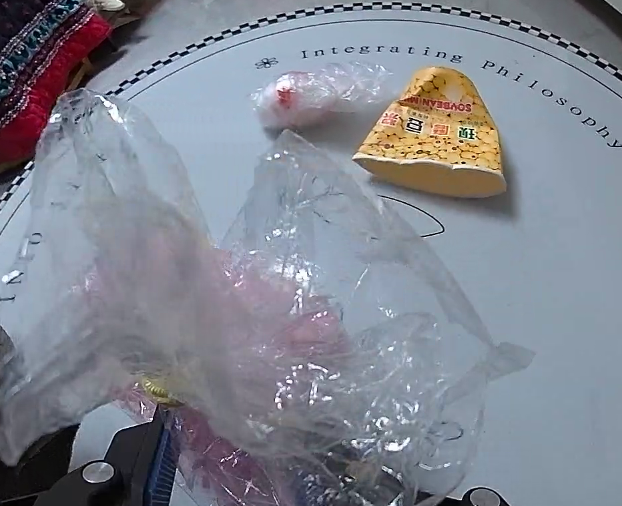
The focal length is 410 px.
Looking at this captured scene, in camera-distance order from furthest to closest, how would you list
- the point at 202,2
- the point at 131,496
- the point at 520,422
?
1. the point at 202,2
2. the point at 520,422
3. the point at 131,496

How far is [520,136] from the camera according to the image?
0.279 meters

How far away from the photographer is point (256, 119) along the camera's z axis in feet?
1.131

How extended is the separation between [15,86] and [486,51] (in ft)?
4.443

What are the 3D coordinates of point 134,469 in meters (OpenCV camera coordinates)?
(-0.036, 0.046, 0.073)

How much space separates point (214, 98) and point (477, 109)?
0.250m

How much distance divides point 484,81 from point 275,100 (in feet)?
0.623

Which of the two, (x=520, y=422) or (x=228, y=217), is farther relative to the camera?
(x=228, y=217)

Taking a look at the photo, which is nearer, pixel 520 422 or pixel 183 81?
pixel 520 422

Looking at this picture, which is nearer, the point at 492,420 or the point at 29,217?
the point at 492,420

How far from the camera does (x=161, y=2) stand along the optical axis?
211.0 centimetres

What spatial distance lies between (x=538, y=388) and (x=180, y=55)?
51.0 cm

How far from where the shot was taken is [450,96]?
256 millimetres

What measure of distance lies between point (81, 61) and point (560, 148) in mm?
1931

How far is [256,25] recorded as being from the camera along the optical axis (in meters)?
0.470

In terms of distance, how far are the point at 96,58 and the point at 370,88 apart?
199.1cm

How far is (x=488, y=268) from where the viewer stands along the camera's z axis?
224mm

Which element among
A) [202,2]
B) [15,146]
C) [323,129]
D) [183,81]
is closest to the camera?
[323,129]

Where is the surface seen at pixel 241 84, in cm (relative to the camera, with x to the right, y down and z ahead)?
(-6.3, -17.1, 38.6)

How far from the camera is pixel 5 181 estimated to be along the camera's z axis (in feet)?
4.128

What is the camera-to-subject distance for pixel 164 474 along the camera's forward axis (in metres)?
0.083

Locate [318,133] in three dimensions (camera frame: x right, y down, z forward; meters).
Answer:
(0.008, -0.094, 0.316)

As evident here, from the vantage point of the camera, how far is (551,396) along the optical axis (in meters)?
0.176
